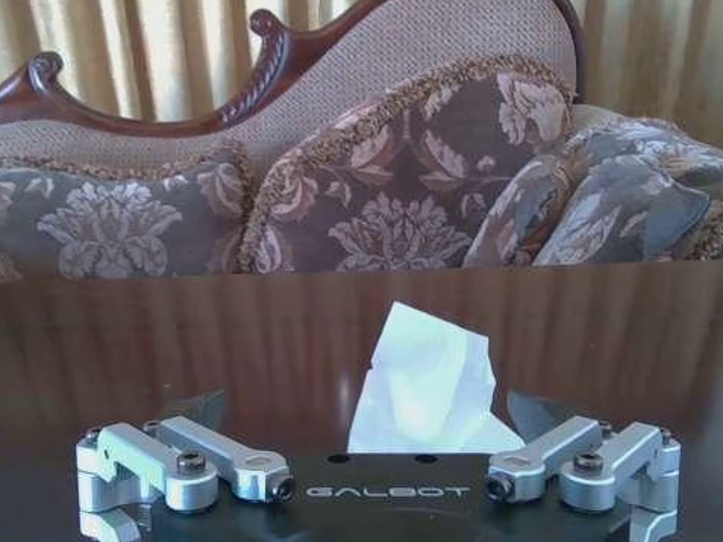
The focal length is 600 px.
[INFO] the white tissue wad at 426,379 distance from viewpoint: 0.7ft
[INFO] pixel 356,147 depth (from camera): 4.3ft
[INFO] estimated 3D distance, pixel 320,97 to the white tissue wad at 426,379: 4.4ft
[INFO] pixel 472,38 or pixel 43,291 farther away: pixel 472,38
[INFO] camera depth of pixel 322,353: 1.1ft
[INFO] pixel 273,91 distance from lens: 4.9ft
